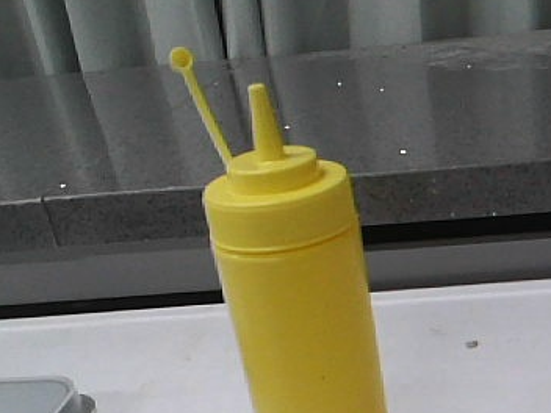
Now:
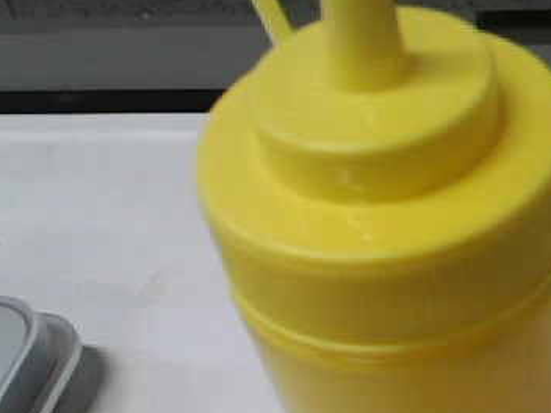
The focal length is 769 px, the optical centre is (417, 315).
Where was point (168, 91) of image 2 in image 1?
[153, 294]
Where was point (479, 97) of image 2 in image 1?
[309, 160]
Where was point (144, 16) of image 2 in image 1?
[144, 241]
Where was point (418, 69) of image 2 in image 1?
[288, 156]
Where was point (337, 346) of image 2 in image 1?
[257, 248]
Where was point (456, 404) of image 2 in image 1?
[307, 282]
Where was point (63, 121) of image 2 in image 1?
[77, 316]
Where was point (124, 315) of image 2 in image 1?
[121, 405]
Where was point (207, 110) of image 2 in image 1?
[179, 304]
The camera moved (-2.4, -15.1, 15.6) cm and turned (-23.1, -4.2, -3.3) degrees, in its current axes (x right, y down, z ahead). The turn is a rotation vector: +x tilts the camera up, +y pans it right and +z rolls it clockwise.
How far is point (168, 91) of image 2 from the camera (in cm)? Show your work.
In image 1: (153, 294)
Lens distortion: small
With the camera's turn undone = (153, 294) rotated by (23.1, 4.2, 3.3) degrees = (203, -49)
Disparity in y = -49 - 91 = -140 px
Pixels from centre = -49 - 315 = -364 px
Depth = (focal length × move down - pixels from centre × move ahead) / disparity = (769 × (-15.1) - (-364) × 15.6) / (-140) = (-11611.9 - (-5678.4)) / (-140) = -5933.5 / (-140) = 42.4 cm
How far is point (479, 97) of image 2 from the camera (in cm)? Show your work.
In image 1: (309, 160)
Lens distortion: small
With the camera's turn undone = (309, 160) rotated by (23.1, 4.2, 3.3) degrees = (373, -216)
Disparity in y = -216 - 97 = -313 px
Pixels from centre = -216 - 315 = -531 px
Depth = (focal length × move down - pixels from centre × move ahead) / disparity = (769 × (-15.1) - (-531) × 15.6) / (-313) = (-11611.9 - (-8283.6)) / (-313) = -3328.3 / (-313) = 10.6 cm
